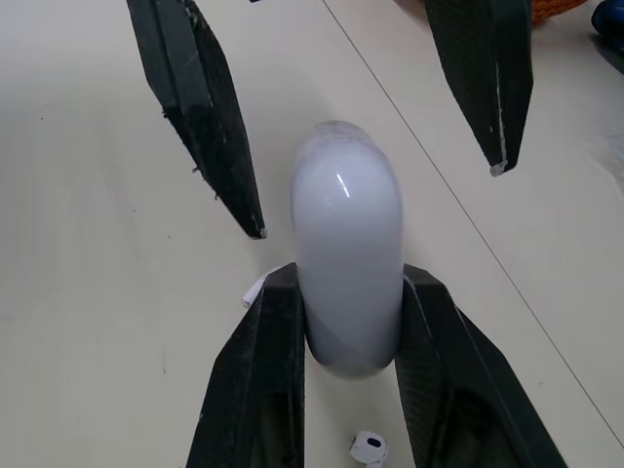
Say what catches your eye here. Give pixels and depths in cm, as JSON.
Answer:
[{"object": "white earbud case", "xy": [346, 264], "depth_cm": 6.9}]

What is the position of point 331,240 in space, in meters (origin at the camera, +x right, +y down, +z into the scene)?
(0.003, 0.001, 0.068)

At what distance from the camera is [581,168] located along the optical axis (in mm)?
323

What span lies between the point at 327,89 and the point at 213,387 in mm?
298

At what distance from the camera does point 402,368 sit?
0.078 metres

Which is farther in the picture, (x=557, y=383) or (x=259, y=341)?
(x=557, y=383)

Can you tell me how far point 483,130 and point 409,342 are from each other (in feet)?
0.167

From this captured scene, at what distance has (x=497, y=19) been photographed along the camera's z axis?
2.93 inches

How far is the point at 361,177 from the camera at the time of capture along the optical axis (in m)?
0.069

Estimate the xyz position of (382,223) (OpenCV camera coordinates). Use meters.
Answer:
(0.012, -0.002, 0.068)

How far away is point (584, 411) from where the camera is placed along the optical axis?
0.216 metres

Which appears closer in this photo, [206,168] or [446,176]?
[206,168]

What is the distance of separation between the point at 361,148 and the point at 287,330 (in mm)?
37

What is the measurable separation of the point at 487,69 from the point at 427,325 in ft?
0.179

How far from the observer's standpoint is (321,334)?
0.248 feet

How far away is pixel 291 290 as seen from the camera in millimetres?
76

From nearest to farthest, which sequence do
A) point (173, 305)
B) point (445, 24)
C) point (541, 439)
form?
point (541, 439) → point (445, 24) → point (173, 305)

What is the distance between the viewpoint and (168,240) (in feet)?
0.744
